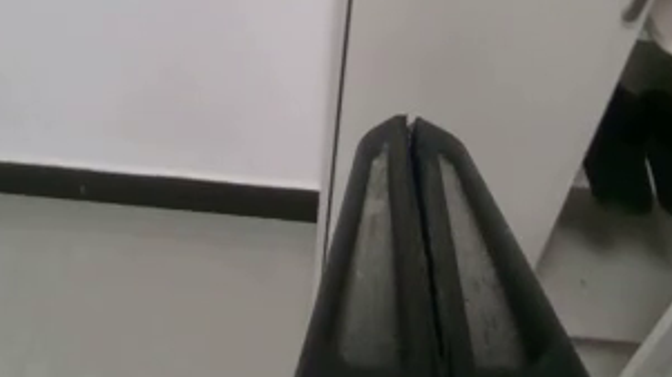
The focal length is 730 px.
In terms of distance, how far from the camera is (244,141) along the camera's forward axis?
1.06 m

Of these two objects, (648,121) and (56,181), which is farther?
(56,181)

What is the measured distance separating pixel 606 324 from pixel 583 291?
53 mm

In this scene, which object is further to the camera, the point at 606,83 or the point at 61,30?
the point at 61,30

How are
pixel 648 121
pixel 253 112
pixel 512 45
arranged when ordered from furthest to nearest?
pixel 253 112 → pixel 648 121 → pixel 512 45

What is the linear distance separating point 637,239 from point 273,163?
52.9 cm

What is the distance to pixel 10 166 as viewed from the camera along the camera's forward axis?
3.637 ft

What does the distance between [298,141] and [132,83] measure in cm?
23.9

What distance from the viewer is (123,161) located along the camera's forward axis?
43.24 inches

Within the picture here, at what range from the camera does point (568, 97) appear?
62.7cm

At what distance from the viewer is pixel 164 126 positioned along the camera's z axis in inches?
41.15

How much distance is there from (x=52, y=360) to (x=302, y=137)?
451 mm

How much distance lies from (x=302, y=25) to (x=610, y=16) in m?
0.43

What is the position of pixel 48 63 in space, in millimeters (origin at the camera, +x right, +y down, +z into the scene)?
(-381, -166, 974)

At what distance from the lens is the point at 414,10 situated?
561 millimetres

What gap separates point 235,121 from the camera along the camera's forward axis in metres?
1.03

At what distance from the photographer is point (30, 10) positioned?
912 mm

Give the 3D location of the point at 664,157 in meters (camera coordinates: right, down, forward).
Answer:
(0.374, -0.036, 0.827)

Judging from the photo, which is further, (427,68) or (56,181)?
(56,181)

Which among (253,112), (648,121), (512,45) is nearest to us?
(512,45)

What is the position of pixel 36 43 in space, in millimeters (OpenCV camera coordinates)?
(-386, -188, 950)

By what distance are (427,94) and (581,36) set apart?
5.24 inches

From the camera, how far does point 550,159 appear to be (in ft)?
2.25
